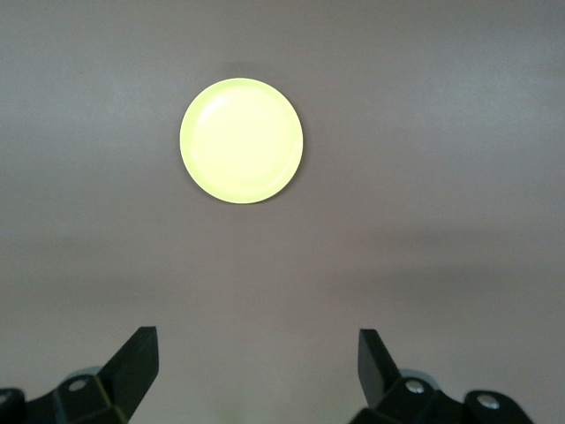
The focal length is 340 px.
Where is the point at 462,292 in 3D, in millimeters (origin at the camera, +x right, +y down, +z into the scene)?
(296, 132, 565)

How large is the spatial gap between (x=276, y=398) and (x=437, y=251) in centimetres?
37.8

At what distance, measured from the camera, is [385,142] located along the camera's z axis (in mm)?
526

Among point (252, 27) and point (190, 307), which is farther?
point (190, 307)

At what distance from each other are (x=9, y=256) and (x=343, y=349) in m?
0.58

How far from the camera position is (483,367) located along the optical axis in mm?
588

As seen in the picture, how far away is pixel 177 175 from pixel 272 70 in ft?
0.71

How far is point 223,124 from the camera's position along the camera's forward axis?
1.689 ft

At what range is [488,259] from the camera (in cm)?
55.6

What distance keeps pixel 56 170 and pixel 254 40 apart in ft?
1.22

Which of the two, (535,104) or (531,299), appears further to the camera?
(531,299)

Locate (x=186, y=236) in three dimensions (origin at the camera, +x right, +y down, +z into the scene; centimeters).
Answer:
(-15.9, 3.7, 55.4)

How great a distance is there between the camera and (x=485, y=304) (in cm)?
56.9

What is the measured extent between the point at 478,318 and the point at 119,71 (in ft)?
2.30

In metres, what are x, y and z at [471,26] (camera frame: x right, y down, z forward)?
(0.275, -0.276, 0.498)

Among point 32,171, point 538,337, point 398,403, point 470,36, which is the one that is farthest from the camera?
point 538,337

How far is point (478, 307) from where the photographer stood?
0.57m

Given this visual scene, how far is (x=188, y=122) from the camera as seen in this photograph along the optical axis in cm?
50.8

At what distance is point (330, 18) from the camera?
0.50 meters

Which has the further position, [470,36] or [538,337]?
[538,337]

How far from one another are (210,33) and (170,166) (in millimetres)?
208

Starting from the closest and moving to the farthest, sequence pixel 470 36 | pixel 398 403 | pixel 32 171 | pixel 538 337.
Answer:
pixel 398 403, pixel 470 36, pixel 32 171, pixel 538 337

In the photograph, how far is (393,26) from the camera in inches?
19.63
